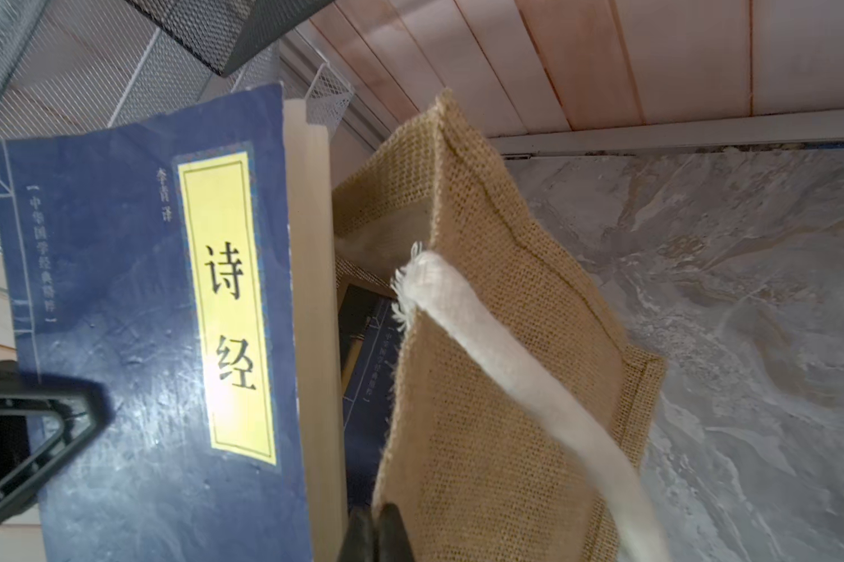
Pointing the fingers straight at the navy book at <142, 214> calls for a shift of 7.5 cm left and 6.1 cm up.
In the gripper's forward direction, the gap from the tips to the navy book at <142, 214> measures 5.7 cm.
